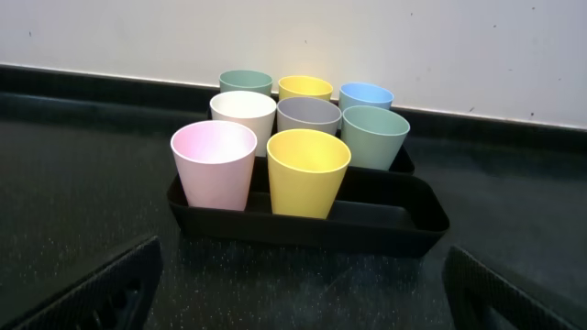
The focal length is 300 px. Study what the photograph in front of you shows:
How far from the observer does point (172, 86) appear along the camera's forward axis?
46.6 cm

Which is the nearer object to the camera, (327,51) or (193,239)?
(193,239)

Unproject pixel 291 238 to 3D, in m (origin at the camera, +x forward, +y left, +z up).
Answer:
(0.276, -0.004, -0.068)

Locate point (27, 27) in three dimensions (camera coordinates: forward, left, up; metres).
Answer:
(0.445, 0.392, 0.209)

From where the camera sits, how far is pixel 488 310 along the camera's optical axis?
7.1 cm

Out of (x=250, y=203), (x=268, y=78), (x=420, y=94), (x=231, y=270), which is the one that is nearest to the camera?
(x=231, y=270)

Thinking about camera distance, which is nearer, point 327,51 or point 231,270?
point 231,270

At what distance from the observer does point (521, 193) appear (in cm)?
39.7

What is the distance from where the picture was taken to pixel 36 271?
0.777ft

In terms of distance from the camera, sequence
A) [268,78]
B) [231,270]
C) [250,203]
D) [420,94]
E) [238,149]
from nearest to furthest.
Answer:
[231,270] → [238,149] → [250,203] → [268,78] → [420,94]

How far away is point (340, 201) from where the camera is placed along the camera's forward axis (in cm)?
34.5

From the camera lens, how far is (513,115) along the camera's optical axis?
0.48 m

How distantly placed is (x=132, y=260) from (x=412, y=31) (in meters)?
0.46

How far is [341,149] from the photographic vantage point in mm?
277

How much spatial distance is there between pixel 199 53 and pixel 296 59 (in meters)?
0.15

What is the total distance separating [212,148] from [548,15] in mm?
486

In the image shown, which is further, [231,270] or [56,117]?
[56,117]

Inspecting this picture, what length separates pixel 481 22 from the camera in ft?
1.35

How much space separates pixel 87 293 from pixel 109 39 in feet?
1.61

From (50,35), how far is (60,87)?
0.255 ft

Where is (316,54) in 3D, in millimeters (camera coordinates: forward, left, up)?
(443, -45, 166)

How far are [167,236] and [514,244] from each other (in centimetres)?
36.0

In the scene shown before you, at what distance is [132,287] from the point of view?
0.09 meters
